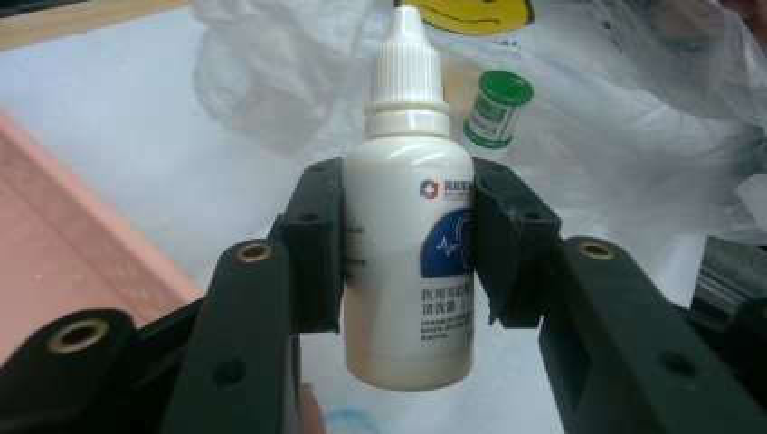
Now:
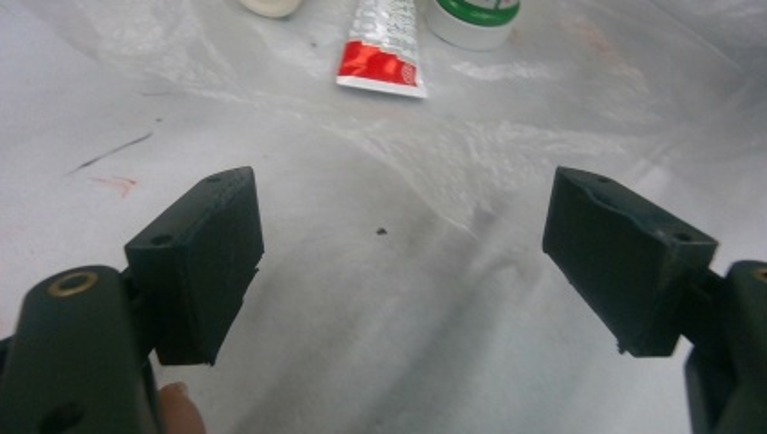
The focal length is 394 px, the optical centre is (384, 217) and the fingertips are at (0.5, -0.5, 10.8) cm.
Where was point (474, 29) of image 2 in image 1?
[486, 151]
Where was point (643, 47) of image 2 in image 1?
[588, 154]
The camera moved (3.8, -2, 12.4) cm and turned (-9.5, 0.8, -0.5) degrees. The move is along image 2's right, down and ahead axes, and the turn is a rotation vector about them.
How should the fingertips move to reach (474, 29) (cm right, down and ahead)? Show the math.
In image 1: (486, 151)
Lens distortion: small
Without the rotation = (486, 151) rotated by (9.5, -0.8, 0.5) degrees = (485, 83)
Shift in y = 83 - 29 = 54 px
Pixels from centre = 83 - 217 = -134 px
Depth = (focal length * move down - pixels from centre * move ahead) / shift = (394 * (-2) - (-134) * 12.4) / 54 = (-788 - (-1661.6)) / 54 = 873.6 / 54 = 16.2 cm
Right of the camera = (x - centre x) * depth / focal length = (474 - 384) * 16.2 / 394 = 3.7 cm
Down from the camera = (y - centre y) * depth / focal length = (29 - 217) * 16.2 / 394 = -7.7 cm
Offset = (right, down, depth) - fingertips = (3.7, -7.7, 16.2) - (0.5, -0.5, 10.8) = (3.2, -7.2, 5.4) cm
Would closing now pinch that exact spot? no
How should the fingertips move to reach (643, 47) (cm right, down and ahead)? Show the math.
In image 1: (588, 154)
Lens distortion: small
Without the rotation = (588, 154) rotated by (9.5, -0.8, 0.5) degrees = (590, 87)
Shift in x = 590 - 643 = -53 px
Pixels from centre = 590 - 384 = 206 px
Depth = (focal length * move right - pixels from centre * move ahead) / shift = (394 * 3.8 - 206 * 12.4) / (-53) = (1497.2 - 2554.4) / (-53) = -1057.2 / (-53) = 19.9 cm
Right of the camera: about 13.3 cm
Down from the camera: about -8.6 cm
Offset = (right, down, depth) - fingertips = (13.3, -8.6, 19.9) - (0.5, -0.5, 10.8) = (12.8, -8.1, 9.1) cm
Would closing now pinch that exact spot? no
